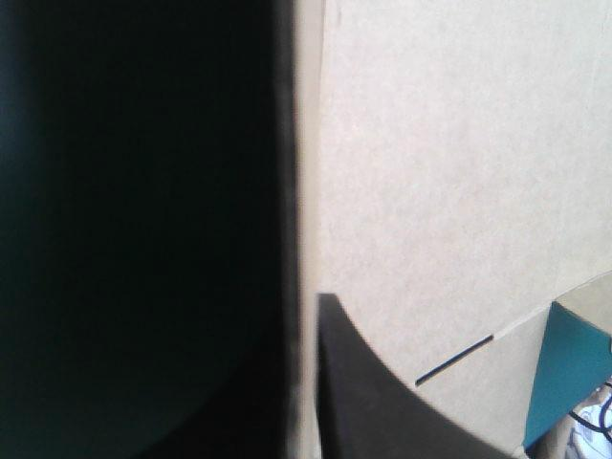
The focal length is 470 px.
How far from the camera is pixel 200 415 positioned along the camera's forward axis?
0.228ft

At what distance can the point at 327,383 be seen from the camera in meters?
0.078

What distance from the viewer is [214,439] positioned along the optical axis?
0.062 metres

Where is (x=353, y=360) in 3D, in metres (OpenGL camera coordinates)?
(0.009, -0.028, -0.085)

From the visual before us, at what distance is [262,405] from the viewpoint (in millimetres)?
71

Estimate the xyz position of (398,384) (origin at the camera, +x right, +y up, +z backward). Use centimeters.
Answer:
(1.5, -2.9, -7.7)

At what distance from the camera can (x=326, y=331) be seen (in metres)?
0.095

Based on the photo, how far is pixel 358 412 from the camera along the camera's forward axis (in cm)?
6.8

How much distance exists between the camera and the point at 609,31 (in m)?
0.233

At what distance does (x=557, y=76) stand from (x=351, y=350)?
0.615ft

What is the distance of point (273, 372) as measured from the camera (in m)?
0.082

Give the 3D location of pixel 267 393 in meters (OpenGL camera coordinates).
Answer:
(-0.005, -0.030, -0.075)

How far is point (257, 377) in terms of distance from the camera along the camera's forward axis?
0.262ft
